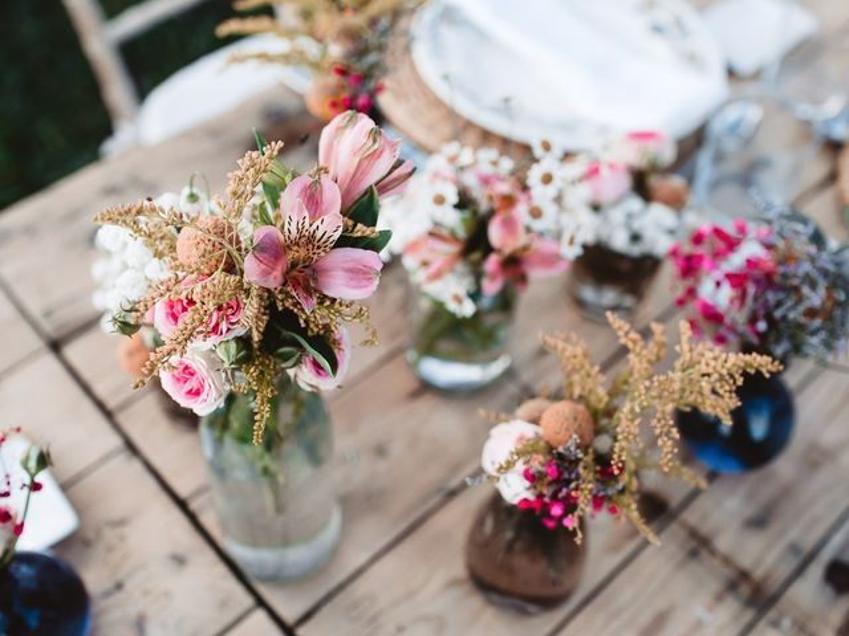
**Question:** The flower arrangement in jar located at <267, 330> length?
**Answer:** 22.7cm

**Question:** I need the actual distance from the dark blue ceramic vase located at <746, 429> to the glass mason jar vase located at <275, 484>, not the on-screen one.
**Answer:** 33.1cm

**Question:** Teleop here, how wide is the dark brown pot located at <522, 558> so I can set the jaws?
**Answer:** 7.7cm

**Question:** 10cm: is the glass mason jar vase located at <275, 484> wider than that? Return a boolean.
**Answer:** false

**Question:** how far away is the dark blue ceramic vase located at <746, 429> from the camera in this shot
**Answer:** 93.8cm

